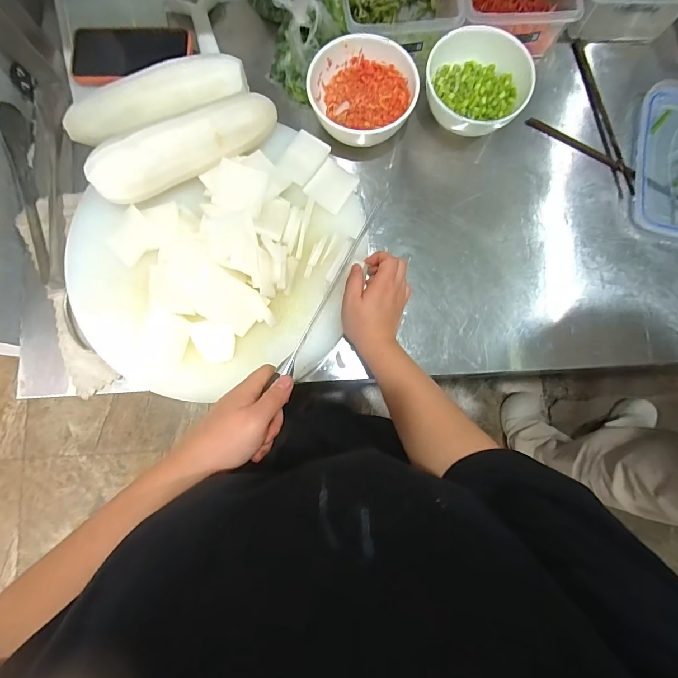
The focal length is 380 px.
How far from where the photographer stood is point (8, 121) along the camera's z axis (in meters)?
0.53

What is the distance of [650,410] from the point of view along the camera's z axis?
1.20 metres

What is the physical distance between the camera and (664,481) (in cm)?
71.8

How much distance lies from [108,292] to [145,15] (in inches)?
16.40

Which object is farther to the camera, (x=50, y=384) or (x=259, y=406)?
(x=50, y=384)

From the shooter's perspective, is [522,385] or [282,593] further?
[522,385]

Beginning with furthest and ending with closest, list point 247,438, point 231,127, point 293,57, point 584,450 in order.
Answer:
point 584,450
point 293,57
point 231,127
point 247,438

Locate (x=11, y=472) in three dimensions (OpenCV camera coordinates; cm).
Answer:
(-110.1, 45.0, 126.9)

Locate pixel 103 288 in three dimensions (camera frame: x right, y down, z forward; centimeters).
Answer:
(-29.5, -6.3, 47.3)

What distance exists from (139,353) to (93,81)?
1.338 ft

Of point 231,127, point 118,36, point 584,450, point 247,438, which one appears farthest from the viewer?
point 584,450

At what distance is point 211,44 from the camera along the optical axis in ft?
1.77

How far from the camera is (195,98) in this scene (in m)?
0.49

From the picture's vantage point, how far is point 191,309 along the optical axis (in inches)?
17.81

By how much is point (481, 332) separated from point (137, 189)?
45.2cm

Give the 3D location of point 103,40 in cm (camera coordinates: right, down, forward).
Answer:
(-36.3, -45.9, 58.1)

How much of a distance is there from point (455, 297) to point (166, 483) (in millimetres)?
392

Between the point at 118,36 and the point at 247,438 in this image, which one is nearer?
the point at 247,438

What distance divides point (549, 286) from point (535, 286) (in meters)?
0.02

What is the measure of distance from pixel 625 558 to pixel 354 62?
1.954ft

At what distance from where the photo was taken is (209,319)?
0.45m

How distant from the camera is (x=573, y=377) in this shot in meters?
1.30

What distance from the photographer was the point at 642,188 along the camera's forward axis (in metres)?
0.51
